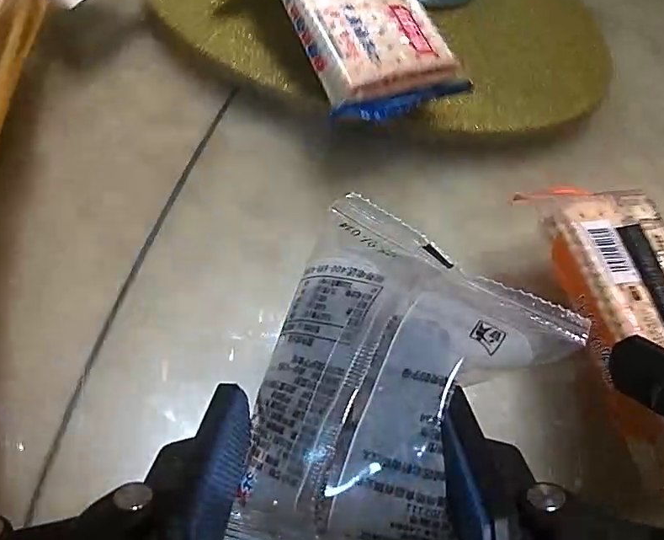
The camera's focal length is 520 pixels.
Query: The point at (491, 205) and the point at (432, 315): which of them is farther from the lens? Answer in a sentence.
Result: It's the point at (491, 205).
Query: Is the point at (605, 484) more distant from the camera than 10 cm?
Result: yes
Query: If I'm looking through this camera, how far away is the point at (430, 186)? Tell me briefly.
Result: 23.7 cm from the camera.
